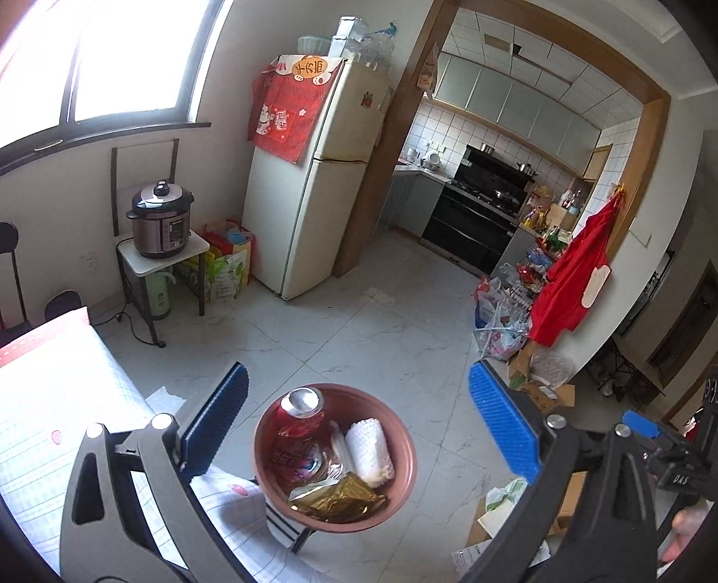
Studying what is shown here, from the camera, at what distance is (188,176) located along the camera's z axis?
1.172 metres

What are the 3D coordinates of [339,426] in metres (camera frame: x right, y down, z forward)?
(-0.038, 0.261, 0.474)

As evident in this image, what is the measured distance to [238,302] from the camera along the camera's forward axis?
1495 mm

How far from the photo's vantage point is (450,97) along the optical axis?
2.486m

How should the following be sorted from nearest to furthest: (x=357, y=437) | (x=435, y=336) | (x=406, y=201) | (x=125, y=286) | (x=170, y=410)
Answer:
(x=357, y=437) < (x=170, y=410) < (x=125, y=286) < (x=435, y=336) < (x=406, y=201)

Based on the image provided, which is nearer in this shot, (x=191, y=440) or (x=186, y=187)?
(x=191, y=440)

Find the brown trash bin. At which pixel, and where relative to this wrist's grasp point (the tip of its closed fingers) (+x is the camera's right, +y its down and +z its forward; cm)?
(400, 489), offset (6.5, 28.3, 21.7)

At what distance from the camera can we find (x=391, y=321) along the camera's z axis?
1833 millimetres

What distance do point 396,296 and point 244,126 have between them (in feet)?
5.199

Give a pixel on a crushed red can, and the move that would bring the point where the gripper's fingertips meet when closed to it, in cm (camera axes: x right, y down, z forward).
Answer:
[299, 431], offset (-10.3, 20.9, 28.7)

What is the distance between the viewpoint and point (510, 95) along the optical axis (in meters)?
2.148

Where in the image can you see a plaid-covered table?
(54, 404)

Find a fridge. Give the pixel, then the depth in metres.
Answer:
(314,180), 1.220 metres

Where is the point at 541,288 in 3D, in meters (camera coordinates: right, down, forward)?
(1.610, 0.002, 2.073)

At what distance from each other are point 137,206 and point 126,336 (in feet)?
2.242

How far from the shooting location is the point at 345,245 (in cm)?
188.6

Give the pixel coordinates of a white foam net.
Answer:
(370, 449)

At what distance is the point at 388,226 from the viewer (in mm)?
3135

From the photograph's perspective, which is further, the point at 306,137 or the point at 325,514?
the point at 306,137

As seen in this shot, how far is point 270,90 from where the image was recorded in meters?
1.118

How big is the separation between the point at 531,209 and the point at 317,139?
272.2 cm

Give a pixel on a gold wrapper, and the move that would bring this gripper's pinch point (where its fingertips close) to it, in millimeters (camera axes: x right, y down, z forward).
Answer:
[334,496], offset (-33, 244, 162)

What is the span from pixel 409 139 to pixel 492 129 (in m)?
1.093
